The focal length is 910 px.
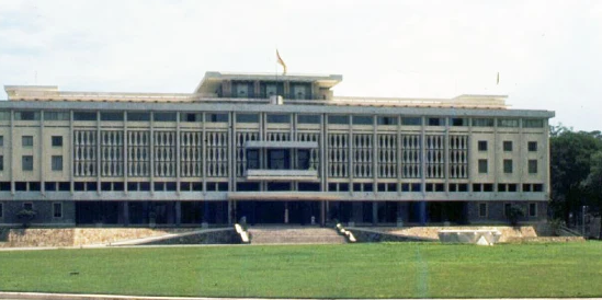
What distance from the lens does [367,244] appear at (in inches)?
2526

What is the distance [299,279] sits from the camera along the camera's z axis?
25424 millimetres

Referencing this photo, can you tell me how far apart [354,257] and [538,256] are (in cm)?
763

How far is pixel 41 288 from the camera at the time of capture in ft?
74.7

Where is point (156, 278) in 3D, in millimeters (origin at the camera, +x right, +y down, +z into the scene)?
(-4242, 3776, 26314)

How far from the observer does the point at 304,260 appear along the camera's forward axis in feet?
125

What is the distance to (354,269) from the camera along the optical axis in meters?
29.8

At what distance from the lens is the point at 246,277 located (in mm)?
26587

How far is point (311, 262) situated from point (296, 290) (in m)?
14.3

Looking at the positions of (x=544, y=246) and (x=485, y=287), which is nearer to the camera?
(x=485, y=287)

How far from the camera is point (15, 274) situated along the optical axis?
1157 inches

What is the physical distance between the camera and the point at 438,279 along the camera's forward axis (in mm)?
24953

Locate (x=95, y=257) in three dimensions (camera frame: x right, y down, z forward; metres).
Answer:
(-9.83, 5.18, 42.94)

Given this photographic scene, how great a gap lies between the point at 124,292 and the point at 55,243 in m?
57.4

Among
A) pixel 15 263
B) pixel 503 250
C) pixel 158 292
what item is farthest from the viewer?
pixel 503 250

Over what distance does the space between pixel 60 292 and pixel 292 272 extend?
958 cm

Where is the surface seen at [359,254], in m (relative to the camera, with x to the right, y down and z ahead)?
(2.73, 4.93, 42.66)

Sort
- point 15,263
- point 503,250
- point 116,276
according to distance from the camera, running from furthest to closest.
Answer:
point 503,250, point 15,263, point 116,276

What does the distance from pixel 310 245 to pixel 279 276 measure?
3626 cm

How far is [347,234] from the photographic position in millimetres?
79567

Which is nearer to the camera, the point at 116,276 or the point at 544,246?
the point at 116,276

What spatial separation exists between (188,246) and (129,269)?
35.3 m

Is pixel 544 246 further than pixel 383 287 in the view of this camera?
Yes
